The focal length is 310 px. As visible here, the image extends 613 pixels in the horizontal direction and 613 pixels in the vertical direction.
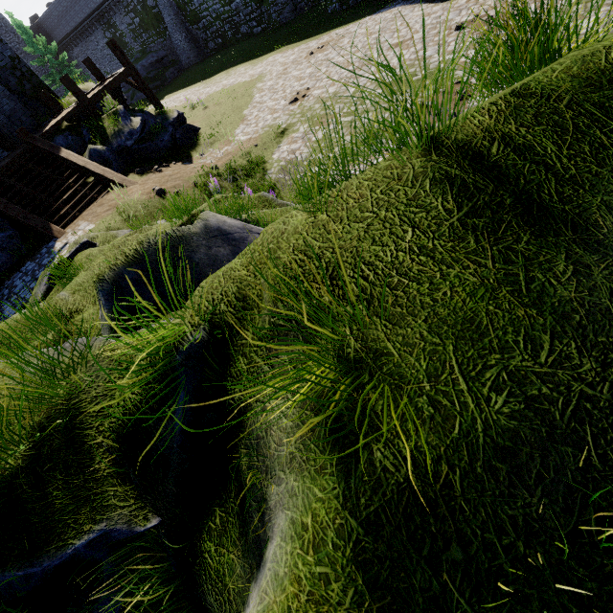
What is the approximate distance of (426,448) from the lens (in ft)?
3.73

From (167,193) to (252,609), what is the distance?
12.2 metres

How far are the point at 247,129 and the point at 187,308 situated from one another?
49.8 ft

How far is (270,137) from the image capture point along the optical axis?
1311 cm

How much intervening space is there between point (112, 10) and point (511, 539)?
51679mm

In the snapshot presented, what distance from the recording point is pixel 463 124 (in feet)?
5.92

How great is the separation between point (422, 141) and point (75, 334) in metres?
5.75

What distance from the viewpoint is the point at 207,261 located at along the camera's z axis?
4531 millimetres

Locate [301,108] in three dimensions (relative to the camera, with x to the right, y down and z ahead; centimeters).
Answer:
(-23, -868, 1345)

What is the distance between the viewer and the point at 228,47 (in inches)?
1195

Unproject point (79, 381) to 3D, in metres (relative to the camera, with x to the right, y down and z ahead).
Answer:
(-1.72, 0.57, 2.32)

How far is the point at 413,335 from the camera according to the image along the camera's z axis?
1.42 meters

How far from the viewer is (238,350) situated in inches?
86.2

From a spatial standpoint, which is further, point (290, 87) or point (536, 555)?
point (290, 87)

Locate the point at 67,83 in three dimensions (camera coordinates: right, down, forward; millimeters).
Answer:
(-10325, -9621, 13242)

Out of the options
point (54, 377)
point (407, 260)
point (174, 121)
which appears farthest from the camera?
point (174, 121)

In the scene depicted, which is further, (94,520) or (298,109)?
(298,109)

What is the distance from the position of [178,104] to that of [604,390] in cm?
3050

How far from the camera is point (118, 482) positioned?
2162 mm

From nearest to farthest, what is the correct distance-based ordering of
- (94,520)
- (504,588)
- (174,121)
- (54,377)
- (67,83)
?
1. (504,588)
2. (94,520)
3. (54,377)
4. (67,83)
5. (174,121)

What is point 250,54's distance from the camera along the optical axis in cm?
2375

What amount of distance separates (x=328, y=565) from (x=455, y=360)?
968 millimetres
